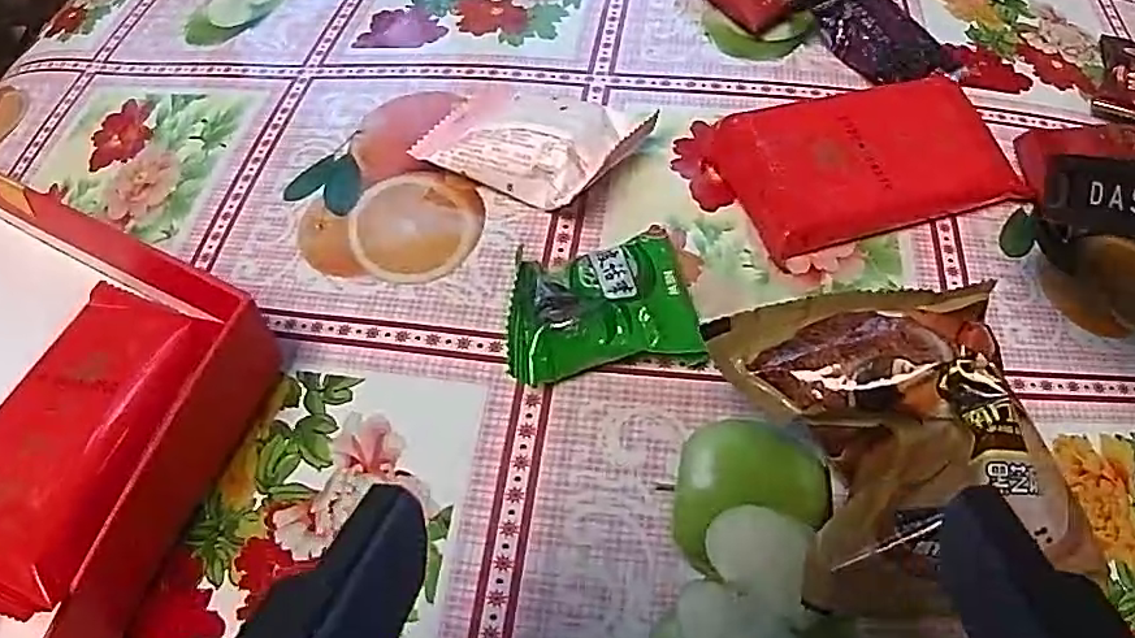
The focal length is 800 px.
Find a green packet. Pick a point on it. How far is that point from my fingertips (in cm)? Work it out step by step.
Where the fingertips would meet: at (682, 487), depth ≈ 13.1 cm
Green packet: at (607, 311), depth ≈ 21.1 cm
Ahead = object depth − fingertip depth = 21.1 − 13.1 = 8.0 cm
Right of the fingertips ≈ -2.0 cm
Down from the fingertips ≈ -2.6 cm
Straight-line distance = √(ahead² + right² + down²) = √(8.0² + (-2.0)² + (-2.6)²) = 8.6 cm
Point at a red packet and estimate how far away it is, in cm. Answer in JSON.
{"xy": [55, 460], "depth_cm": 14.9}
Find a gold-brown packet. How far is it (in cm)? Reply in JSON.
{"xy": [887, 395], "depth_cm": 17.5}
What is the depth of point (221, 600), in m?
0.167
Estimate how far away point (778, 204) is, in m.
0.242
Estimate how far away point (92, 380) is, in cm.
17.0
